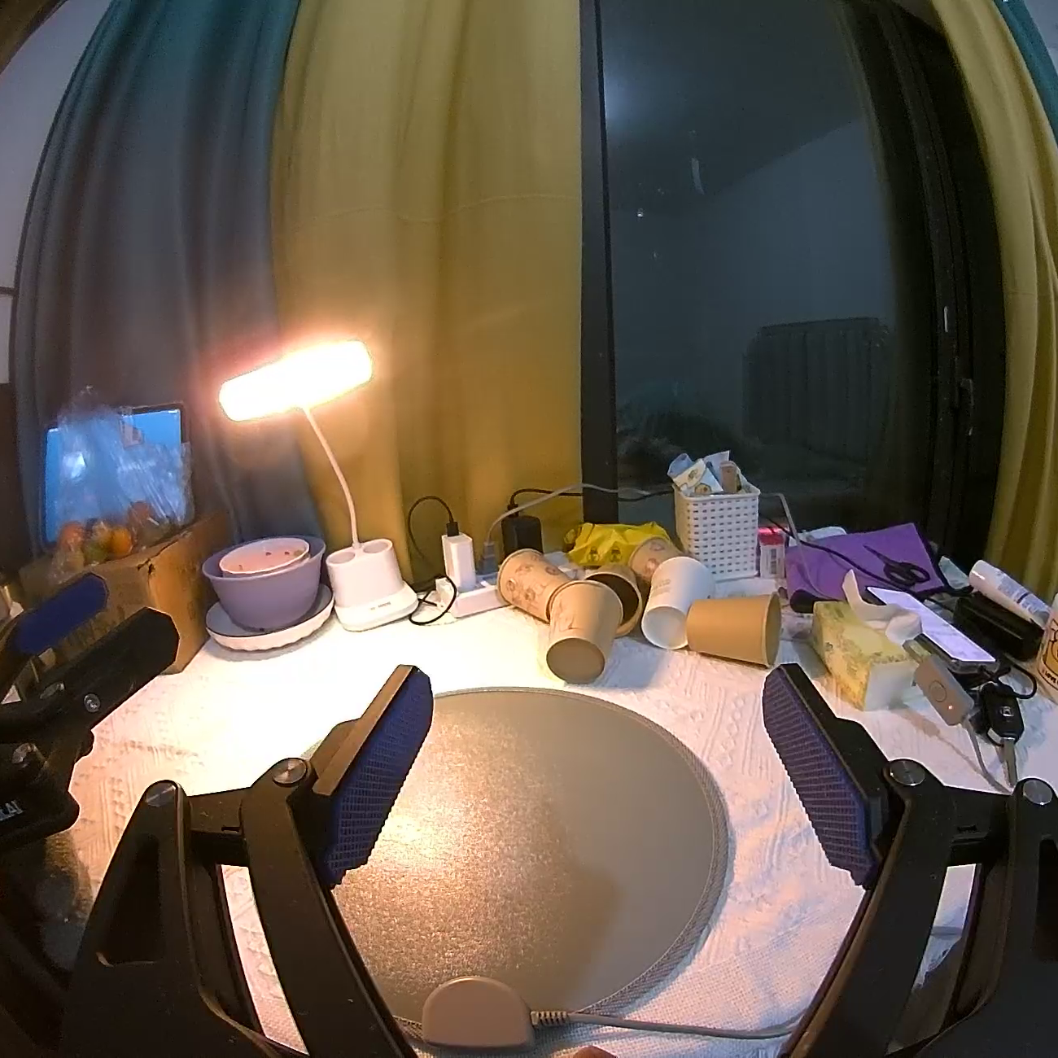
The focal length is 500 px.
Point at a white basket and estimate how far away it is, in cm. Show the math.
Location: (719, 523)
Endpoints: (678, 535), (757, 532)
Apparent size = sqrt((757 - 678)^2 + (535 - 532)^2) = 79 px
Actual size ≈ 10.2 cm
Distance from the camera = focal length * actual size / apparent size = 500 * 10.2 / 79 = 64.6 cm
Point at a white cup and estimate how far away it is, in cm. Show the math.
Location: (683, 578)
Endpoints: (652, 644), (695, 559)
Apparent size = sqrt((695 - 652)^2 + (644 - 559)^2) = 95 px
Actual size ≈ 9.9 cm
Distance from the camera = focal length * actual size / apparent size = 500 * 9.9 / 95 = 52.1 cm
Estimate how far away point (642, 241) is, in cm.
70.8
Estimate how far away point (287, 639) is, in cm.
47.0
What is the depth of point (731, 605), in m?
0.441
